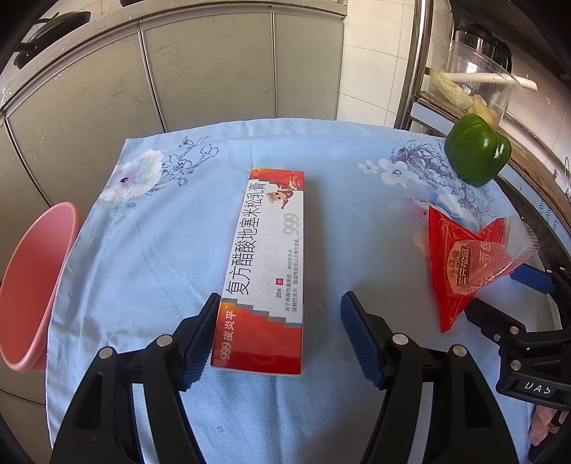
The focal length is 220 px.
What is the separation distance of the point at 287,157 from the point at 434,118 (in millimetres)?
336

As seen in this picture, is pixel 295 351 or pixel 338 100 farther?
pixel 338 100

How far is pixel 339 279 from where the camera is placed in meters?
0.13

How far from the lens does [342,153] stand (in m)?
0.21

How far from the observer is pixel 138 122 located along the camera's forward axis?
408 mm

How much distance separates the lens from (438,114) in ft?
0.93

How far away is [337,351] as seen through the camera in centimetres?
10.6

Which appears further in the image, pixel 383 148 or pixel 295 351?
pixel 383 148

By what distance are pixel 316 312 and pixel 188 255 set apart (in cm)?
9.2

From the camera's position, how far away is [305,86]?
0.69 m

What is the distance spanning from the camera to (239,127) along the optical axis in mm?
226

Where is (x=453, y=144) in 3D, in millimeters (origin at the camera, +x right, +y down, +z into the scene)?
(215, -123, 199)

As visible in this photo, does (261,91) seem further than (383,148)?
Yes

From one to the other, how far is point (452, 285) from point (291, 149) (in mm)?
186

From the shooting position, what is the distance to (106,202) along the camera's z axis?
0.17 meters

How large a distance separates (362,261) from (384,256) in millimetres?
18

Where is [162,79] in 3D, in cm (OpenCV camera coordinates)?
(-30.5, -40.8, 37.5)

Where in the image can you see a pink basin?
[32, 286]

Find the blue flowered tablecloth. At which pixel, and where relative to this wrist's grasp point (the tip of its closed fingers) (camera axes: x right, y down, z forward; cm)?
(171, 250), offset (-8.0, -2.8, 1.3)
